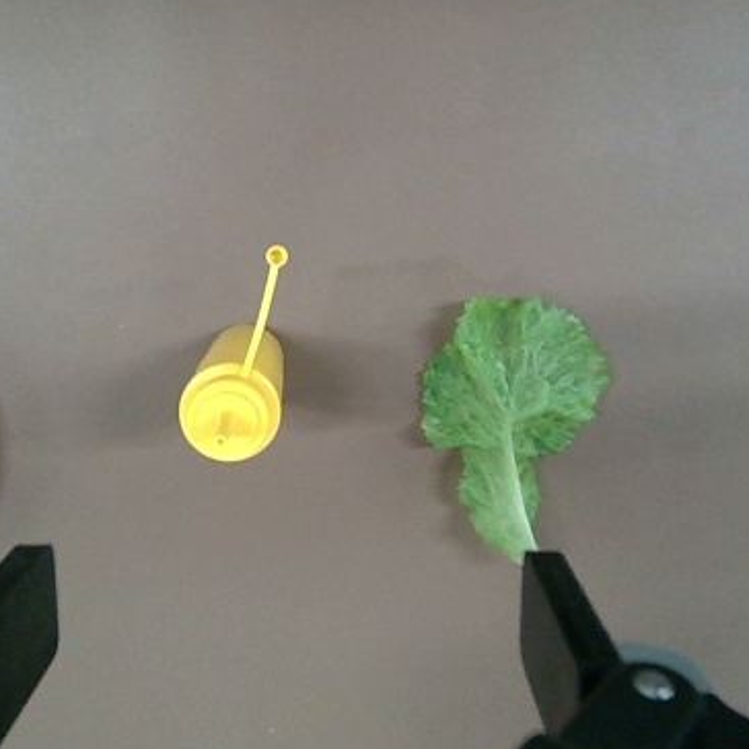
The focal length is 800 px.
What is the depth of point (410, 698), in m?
0.54
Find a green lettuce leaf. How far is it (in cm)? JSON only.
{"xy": [519, 379], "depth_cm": 50.5}
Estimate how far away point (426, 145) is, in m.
0.51
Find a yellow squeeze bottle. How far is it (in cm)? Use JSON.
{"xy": [231, 398], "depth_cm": 36.2}
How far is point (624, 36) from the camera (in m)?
0.51
